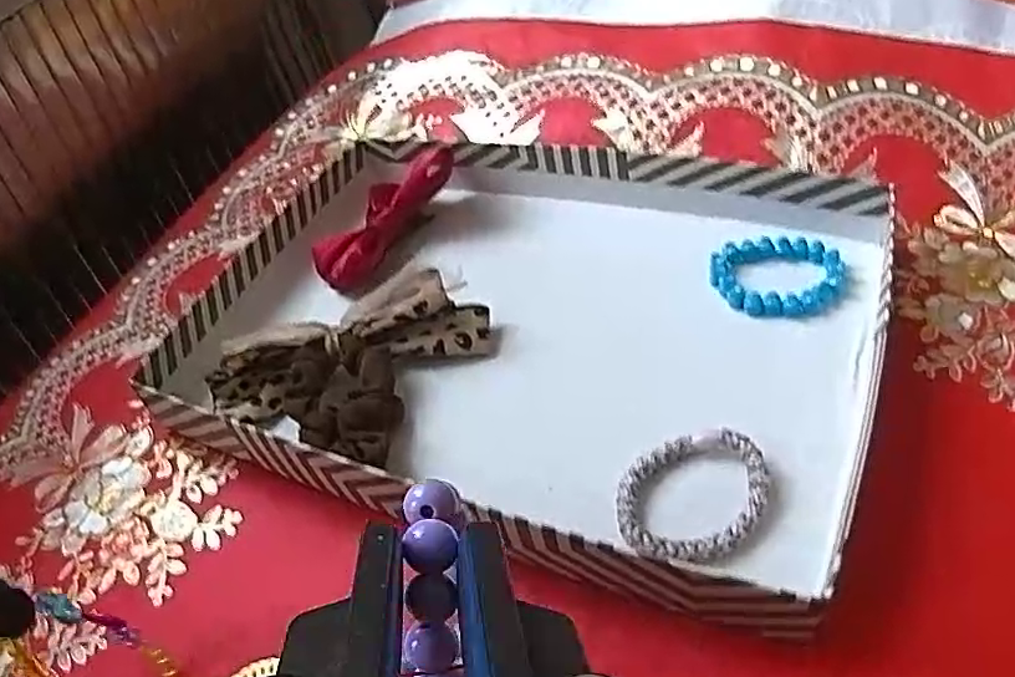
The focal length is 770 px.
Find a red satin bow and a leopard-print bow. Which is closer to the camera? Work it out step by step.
Red satin bow: pixel (346, 258), depth: about 41.0 cm
Leopard-print bow: pixel (319, 375), depth: about 35.8 cm
Comparison: 35.8 < 41.0
Answer: leopard-print bow
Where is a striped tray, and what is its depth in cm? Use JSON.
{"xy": [540, 437], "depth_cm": 31.9}
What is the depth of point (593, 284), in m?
0.376
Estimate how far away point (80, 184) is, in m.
0.618
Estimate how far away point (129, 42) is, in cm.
62.2
